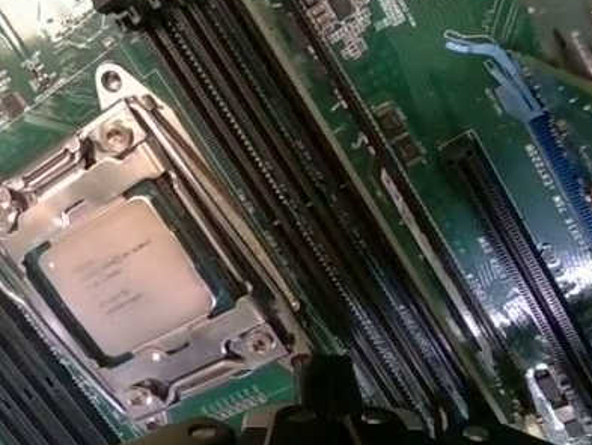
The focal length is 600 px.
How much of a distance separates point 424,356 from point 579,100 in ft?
0.313

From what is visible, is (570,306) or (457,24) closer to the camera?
(457,24)

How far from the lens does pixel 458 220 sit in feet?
0.499

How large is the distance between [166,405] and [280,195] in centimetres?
7.8

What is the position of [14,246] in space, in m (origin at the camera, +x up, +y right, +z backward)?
(-0.007, -0.082, -0.169)

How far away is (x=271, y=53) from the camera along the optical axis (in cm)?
13.6

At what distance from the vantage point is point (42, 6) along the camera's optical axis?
0.487ft

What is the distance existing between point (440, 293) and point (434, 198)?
2.5 centimetres

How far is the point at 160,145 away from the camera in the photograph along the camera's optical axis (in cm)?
15.3

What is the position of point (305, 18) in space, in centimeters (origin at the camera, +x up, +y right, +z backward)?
(4.7, 0.2, -13.5)

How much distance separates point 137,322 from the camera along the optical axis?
17.1 cm

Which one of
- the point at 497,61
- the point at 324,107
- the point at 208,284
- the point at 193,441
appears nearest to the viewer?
the point at 193,441

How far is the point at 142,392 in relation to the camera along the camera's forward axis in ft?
0.597

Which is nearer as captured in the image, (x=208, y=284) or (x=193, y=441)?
(x=193, y=441)

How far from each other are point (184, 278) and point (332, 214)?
0.045 m

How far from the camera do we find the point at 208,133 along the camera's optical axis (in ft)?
0.494

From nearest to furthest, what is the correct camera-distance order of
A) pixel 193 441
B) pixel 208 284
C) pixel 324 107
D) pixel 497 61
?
pixel 193 441, pixel 497 61, pixel 324 107, pixel 208 284

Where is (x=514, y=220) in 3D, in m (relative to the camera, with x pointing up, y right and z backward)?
(0.000, 0.051, -0.141)

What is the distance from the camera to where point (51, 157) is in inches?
6.25

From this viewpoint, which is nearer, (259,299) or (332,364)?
(332,364)

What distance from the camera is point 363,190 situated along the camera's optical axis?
0.489ft

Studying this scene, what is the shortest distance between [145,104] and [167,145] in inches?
0.47
